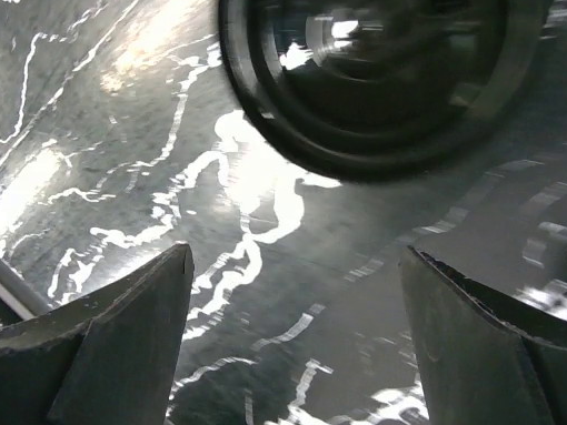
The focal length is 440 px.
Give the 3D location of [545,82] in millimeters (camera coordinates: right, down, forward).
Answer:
(110, -55, 176)

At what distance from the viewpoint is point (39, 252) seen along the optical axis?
0.892 feet

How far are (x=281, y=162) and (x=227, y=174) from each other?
3.0 cm

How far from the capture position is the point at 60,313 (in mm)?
91

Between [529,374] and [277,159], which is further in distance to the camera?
[277,159]

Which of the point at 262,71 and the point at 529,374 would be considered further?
the point at 262,71

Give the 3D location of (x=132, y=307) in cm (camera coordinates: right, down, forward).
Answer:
(-3.3, 2.1, 9.8)

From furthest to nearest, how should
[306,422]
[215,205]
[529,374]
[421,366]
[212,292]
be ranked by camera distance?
[306,422], [212,292], [215,205], [421,366], [529,374]

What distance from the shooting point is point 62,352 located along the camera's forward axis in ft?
0.232

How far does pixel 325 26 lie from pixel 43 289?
235 mm

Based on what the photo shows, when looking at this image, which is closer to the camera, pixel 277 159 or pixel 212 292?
pixel 277 159

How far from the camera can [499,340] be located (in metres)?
0.075

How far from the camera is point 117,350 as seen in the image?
0.297 feet

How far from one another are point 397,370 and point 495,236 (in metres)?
0.095

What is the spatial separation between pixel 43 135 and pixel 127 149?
5.0cm

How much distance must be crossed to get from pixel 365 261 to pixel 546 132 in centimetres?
10.3

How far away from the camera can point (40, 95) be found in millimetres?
231

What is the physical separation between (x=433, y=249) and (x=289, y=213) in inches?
2.91

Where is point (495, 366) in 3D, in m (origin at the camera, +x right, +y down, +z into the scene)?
(0.038, 0.028, 0.077)

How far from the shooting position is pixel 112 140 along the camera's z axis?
23.1cm

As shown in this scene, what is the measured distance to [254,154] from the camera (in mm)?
217

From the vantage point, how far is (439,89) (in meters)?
0.186

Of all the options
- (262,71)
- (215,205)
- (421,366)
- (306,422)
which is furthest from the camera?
(306,422)
